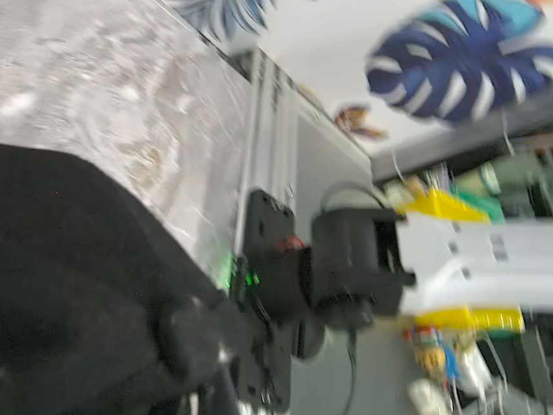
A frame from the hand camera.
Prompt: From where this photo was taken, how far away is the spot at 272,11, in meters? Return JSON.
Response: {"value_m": 0.539}

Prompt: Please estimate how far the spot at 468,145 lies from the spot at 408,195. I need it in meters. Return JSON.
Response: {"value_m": 0.126}

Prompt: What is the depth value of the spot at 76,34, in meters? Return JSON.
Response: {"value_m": 0.352}

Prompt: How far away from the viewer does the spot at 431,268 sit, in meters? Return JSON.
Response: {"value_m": 0.356}

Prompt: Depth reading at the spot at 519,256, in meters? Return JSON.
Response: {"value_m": 0.365}

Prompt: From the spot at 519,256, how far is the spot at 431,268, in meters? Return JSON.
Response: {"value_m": 0.065}

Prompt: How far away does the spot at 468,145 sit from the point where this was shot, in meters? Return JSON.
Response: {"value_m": 0.675}

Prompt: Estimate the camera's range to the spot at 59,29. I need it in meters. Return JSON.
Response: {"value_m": 0.339}

